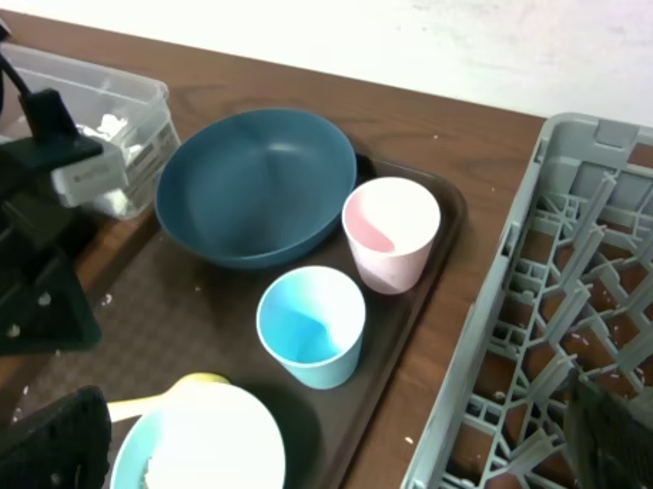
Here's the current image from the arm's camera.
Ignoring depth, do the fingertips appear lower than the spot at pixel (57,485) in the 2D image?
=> no
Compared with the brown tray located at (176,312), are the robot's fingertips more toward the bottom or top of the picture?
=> bottom
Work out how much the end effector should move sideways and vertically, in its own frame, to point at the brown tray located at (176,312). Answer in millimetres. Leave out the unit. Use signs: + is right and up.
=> -144, -158
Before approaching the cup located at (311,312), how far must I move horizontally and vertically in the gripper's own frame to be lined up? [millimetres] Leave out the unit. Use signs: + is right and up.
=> -14, -123
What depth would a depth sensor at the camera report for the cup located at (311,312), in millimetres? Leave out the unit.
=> 367
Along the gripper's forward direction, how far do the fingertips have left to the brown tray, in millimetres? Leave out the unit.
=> 297
